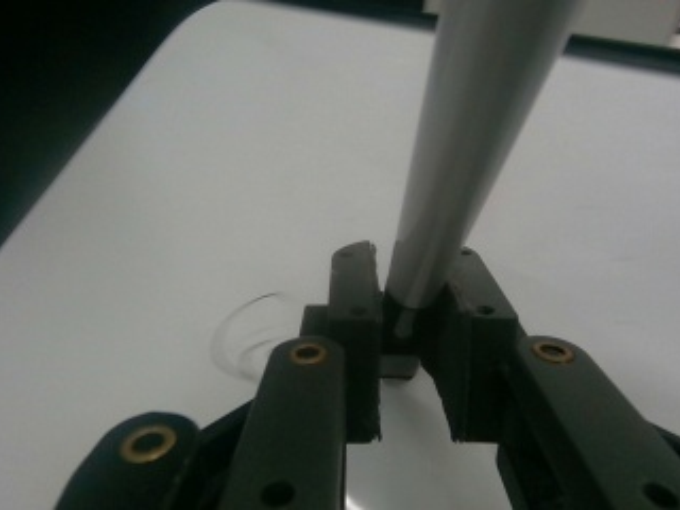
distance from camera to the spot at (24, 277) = 206 mm
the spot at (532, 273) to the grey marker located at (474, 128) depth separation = 72 mm
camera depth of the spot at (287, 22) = 206 mm
